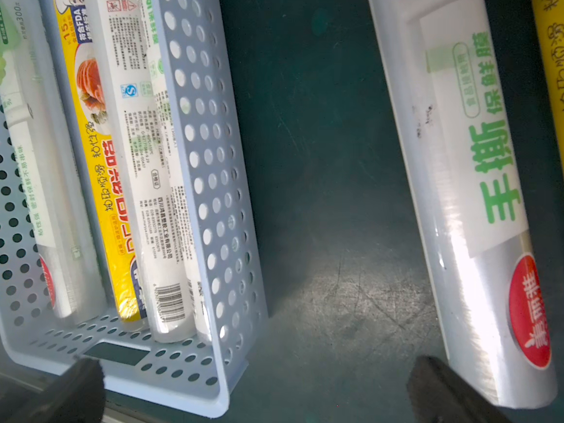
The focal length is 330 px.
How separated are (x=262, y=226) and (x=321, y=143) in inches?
2.96

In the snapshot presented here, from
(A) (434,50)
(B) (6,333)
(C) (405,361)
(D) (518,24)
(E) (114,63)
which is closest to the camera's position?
(A) (434,50)

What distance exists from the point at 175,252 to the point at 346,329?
14.0 centimetres

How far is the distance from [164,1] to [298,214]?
6.12 inches

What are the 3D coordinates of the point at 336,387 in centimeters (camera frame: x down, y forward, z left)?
(12.7, 26.8, -4.1)

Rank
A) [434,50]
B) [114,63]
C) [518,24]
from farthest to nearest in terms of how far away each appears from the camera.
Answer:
1. [114,63]
2. [518,24]
3. [434,50]

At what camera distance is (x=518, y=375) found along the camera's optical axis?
0.574ft

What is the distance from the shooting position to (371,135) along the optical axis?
0.721 ft

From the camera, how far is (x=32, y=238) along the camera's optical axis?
311 mm

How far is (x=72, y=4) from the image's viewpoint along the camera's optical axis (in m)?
0.232

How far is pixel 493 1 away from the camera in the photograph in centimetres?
18.4

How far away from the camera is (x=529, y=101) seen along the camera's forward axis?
189 mm

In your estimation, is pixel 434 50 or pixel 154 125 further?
pixel 154 125

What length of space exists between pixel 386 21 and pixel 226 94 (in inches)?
4.43

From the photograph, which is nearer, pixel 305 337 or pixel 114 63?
pixel 114 63

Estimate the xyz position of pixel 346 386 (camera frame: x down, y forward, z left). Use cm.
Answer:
(12.5, 26.5, -4.7)

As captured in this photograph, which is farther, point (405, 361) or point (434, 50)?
point (405, 361)

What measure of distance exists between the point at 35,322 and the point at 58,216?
10.7 cm

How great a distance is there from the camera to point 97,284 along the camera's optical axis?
324 millimetres

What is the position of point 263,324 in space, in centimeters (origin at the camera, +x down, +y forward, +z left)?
(8.2, 26.1, 1.6)

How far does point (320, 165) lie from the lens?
23.6 cm

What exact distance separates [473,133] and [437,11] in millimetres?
54

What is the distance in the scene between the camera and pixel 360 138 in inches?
8.76
